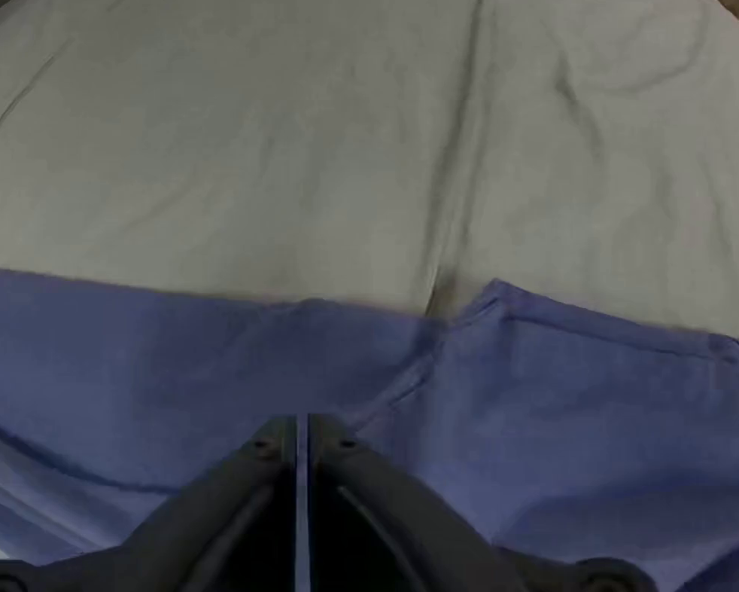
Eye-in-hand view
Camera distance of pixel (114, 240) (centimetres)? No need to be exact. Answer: 24 centimetres.
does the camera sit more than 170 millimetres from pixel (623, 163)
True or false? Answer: True.
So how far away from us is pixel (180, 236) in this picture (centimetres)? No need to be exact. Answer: 24 centimetres.
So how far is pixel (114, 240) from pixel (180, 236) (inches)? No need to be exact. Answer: 2 inches.
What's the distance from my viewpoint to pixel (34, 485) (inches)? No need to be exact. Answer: 6 inches.
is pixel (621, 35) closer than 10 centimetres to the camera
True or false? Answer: False.
